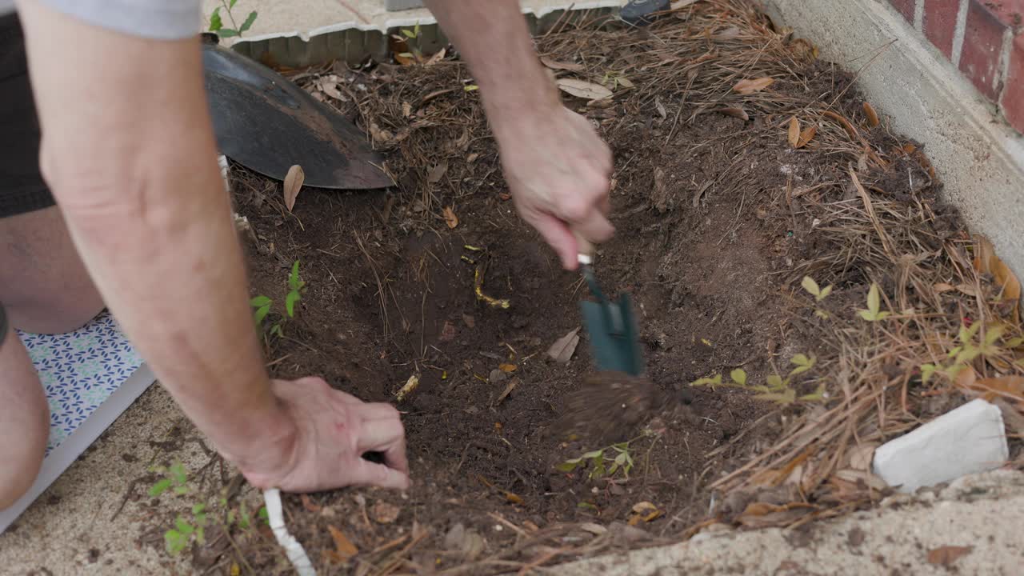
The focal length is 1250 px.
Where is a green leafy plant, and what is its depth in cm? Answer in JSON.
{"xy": [771, 383], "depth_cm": 116.0}
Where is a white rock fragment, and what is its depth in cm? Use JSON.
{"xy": [946, 448], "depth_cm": 108.9}
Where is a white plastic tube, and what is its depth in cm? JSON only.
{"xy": [285, 536], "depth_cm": 107.3}
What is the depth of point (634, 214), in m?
1.513
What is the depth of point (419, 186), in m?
1.557
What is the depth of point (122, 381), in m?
1.381
